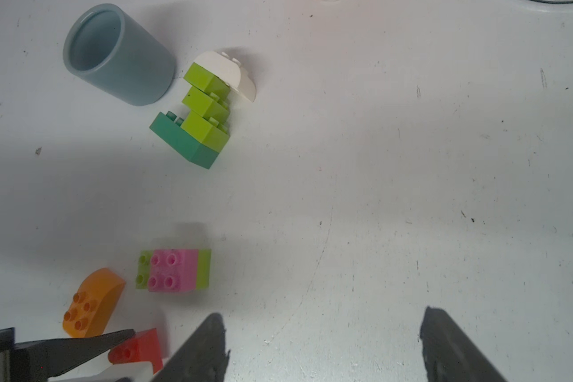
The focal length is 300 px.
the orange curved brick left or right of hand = left
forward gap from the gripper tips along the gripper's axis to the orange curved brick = 4.7 inches
